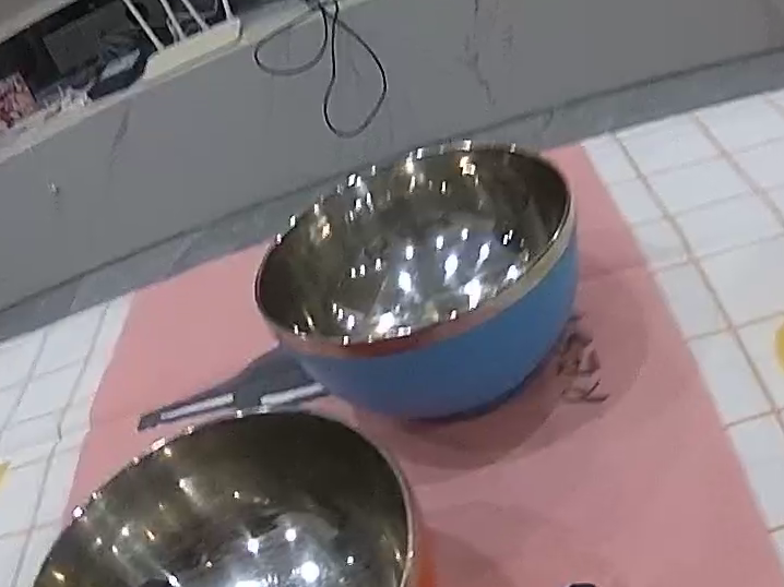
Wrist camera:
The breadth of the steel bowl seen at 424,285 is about 12 centimeters.
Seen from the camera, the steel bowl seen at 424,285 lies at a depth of 33 centimeters.
